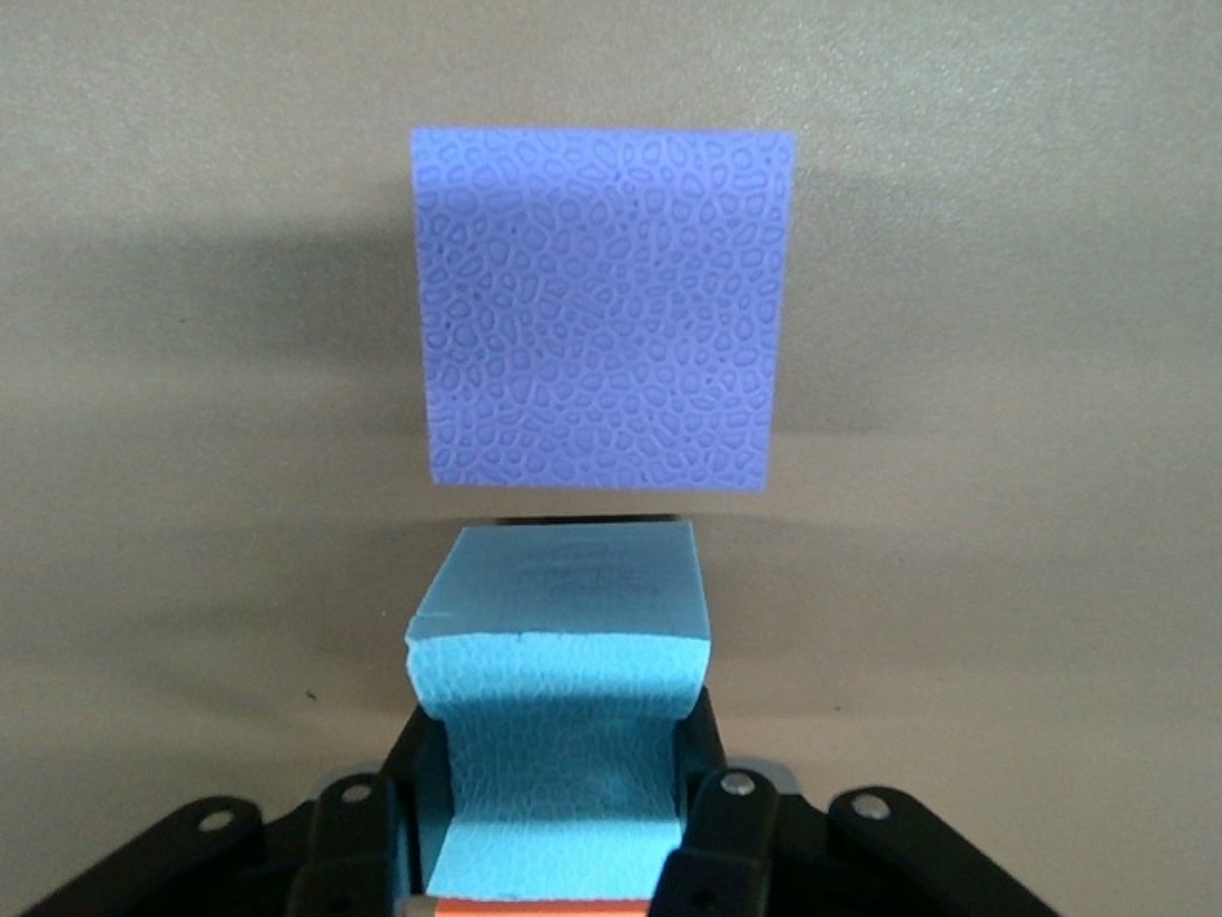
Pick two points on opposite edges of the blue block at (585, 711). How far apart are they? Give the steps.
True size ≈ 4.8 cm
Endpoints: (431, 714), (689, 710)
Apparent size = sqrt((689 - 431)^2 + (714 - 710)^2) = 258 px
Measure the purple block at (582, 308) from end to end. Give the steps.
True size ≈ 5.9 cm
Endpoints: (420, 306), (779, 311)
Apparent size = sqrt((779 - 420)^2 + (311 - 306)^2) = 359 px
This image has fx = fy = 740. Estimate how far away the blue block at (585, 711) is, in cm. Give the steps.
Distance from the camera = focal length * true size / apparent size = 740 * 4.8 / 258 = 13.8 cm
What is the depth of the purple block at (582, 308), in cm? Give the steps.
Distance from the camera = focal length * true size / apparent size = 740 * 5.9 / 359 = 12.2 cm
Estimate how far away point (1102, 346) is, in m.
0.18
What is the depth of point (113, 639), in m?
0.22
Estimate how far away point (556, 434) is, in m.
0.13
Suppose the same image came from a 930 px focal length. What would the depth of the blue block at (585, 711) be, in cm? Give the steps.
Distance from the camera = focal length * true size / apparent size = 930 * 4.8 / 258 = 17.3 cm
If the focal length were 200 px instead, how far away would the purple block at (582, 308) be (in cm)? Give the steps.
Distance from the camera = focal length * true size / apparent size = 200 * 5.9 / 359 = 3.3 cm
